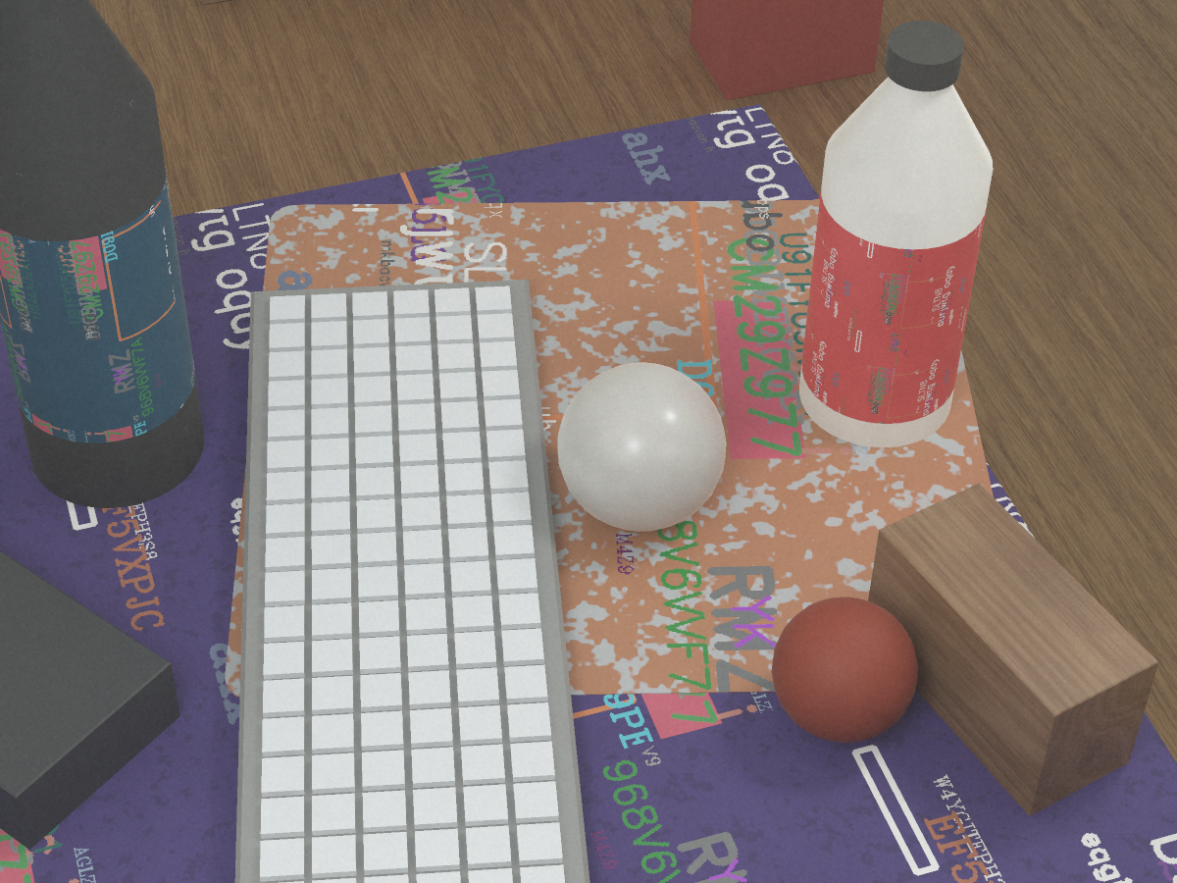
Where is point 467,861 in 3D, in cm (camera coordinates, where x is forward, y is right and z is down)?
(85.3, -4.5, 15.5)

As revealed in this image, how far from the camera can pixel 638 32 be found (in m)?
2.81

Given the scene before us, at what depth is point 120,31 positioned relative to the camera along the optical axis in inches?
110.17

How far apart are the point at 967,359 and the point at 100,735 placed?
165.4cm

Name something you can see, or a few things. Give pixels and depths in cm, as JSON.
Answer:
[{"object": "keyboard", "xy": [402, 596], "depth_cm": 94.4}]

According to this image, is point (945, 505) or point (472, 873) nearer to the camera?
point (472, 873)

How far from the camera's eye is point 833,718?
2.885ft

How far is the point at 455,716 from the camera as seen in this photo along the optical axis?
0.90 metres

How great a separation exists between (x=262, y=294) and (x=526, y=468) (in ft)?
0.55

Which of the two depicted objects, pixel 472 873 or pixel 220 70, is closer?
pixel 472 873

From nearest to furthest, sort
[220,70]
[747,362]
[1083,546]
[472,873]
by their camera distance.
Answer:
[472,873] < [747,362] < [1083,546] < [220,70]

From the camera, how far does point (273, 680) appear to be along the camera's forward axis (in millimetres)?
908

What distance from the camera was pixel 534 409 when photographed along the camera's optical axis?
102.2 cm

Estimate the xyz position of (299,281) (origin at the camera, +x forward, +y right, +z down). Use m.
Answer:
(1.102, -0.138, -0.077)

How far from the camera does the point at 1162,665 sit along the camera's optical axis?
6.962 feet

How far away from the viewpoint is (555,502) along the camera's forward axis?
3.286 feet

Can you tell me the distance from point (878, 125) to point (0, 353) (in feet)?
1.38

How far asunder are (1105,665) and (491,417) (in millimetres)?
296
